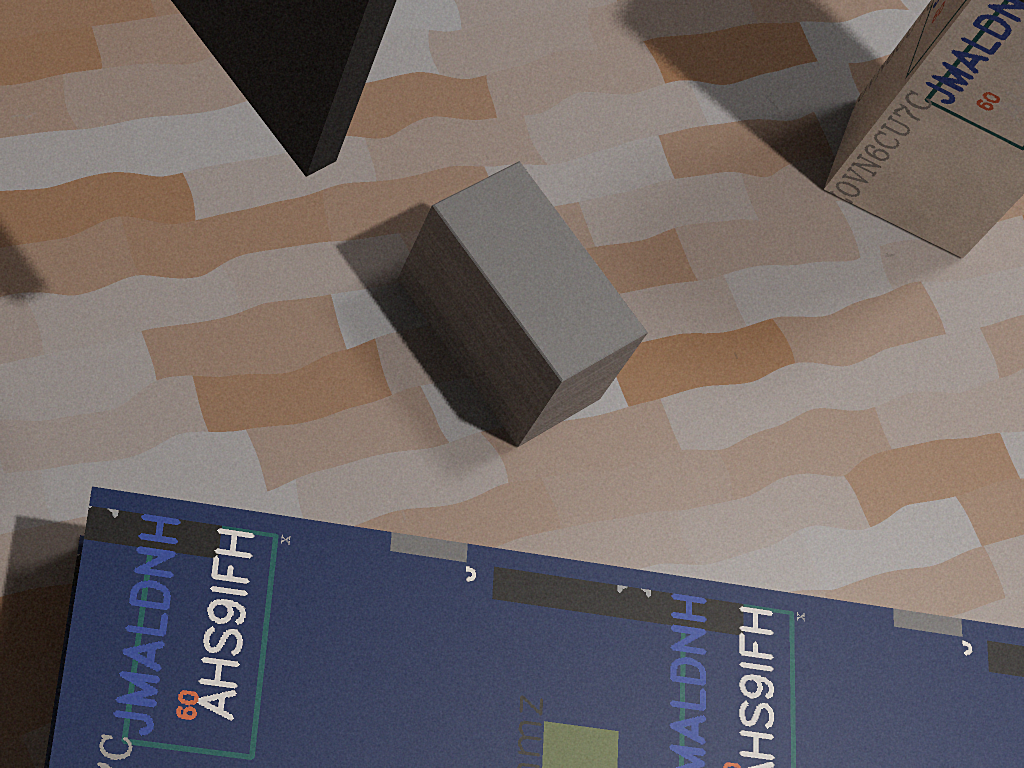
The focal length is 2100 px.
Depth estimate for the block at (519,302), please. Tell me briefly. Depth: 522 mm.
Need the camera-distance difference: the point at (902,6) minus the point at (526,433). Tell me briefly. Roughly 112 mm.
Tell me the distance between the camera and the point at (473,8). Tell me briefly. 610 mm from the camera.
